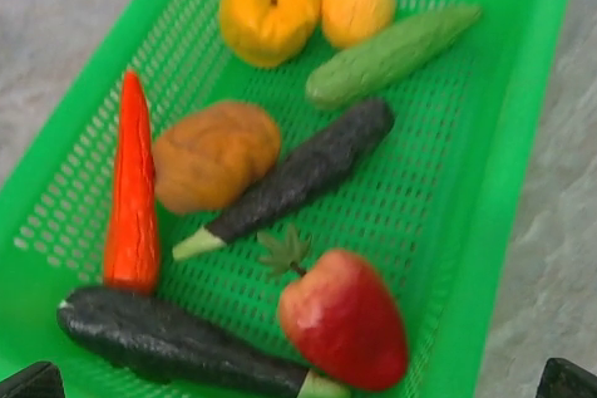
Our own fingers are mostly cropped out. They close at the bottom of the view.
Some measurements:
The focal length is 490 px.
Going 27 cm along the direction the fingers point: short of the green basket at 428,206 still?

no

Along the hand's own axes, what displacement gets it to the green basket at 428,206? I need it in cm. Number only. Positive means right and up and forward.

(8.2, -6.1, 20.7)

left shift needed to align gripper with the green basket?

no

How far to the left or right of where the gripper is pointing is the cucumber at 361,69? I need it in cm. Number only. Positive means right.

4.4

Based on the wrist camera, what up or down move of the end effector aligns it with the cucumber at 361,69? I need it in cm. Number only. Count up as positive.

1.1

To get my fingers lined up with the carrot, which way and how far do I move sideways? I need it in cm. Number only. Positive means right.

-10.1

